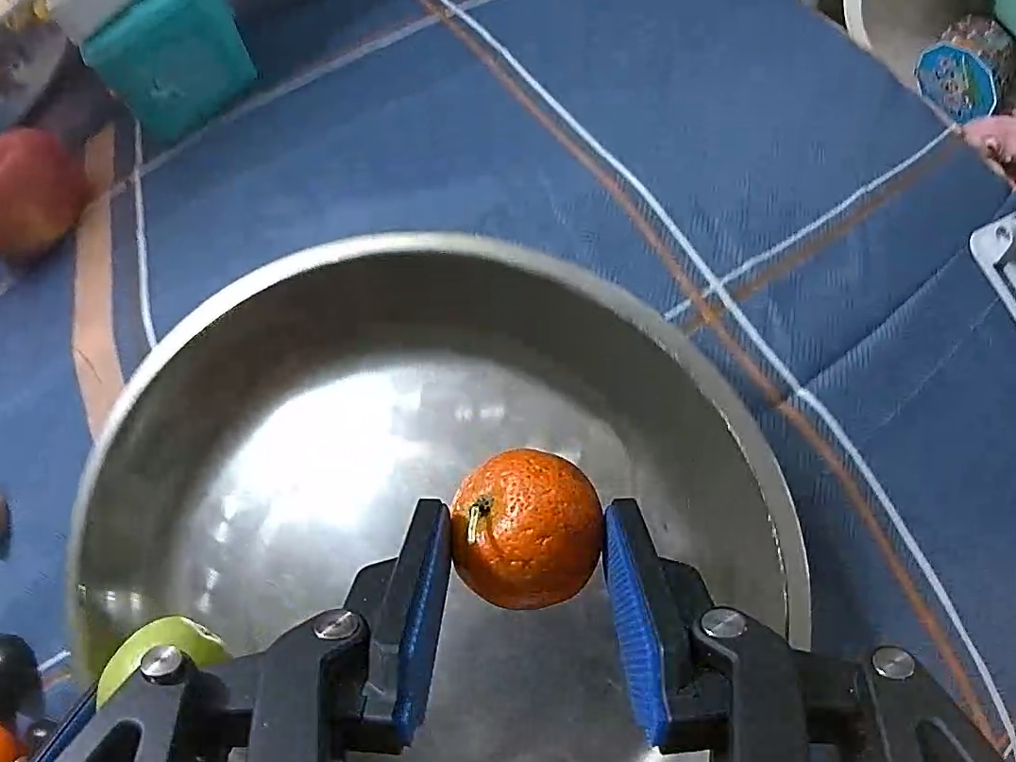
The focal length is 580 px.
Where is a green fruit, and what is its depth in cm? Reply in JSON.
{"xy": [184, 628], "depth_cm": 13.5}
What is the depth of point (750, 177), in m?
0.218
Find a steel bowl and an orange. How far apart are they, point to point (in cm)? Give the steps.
Steel bowl: pixel (268, 453), depth ≈ 19.2 cm
Orange: pixel (525, 517), depth ≈ 11.2 cm
Gap across the image ≈ 9.1 cm
Depth gap = 19.2 - 11.2 = 8.0 cm
Total distance = sqrt(gap across the image^2 + depth gap^2) = sqrt(9.1^2 + 8.0^2) = 12.1 cm
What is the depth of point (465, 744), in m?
0.151
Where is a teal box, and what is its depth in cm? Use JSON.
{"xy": [174, 53], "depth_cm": 22.5}
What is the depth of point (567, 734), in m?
0.149
